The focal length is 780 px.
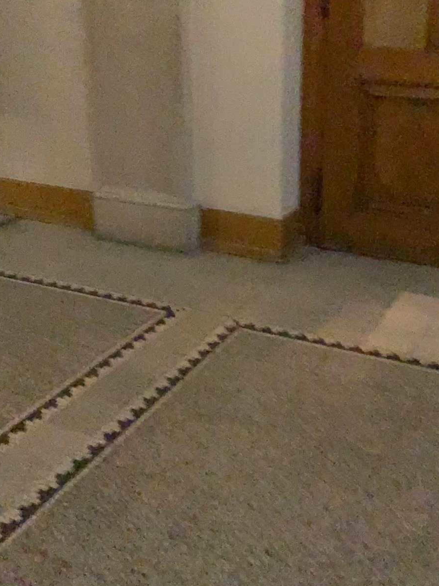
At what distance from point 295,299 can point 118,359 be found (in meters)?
0.90

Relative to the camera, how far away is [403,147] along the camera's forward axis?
3.82 m

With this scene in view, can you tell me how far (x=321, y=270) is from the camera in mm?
3873

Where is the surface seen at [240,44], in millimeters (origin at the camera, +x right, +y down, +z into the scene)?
(101, -1213, 3759)

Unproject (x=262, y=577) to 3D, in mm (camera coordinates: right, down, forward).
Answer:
(111, 719, 2037)

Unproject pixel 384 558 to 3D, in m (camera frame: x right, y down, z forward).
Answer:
(0.43, 0.69, 2.09)

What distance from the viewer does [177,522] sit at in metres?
2.24

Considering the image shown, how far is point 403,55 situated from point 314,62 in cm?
45

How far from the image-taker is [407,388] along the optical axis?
2.85 meters

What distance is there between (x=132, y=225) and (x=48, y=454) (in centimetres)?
189

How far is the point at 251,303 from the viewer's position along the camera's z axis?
3.55 meters

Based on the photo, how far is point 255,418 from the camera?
2.70 meters

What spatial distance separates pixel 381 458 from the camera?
247 centimetres

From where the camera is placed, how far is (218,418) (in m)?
2.71

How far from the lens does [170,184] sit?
13.5ft

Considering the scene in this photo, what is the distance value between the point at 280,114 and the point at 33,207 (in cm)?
173

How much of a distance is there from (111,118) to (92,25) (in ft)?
1.56
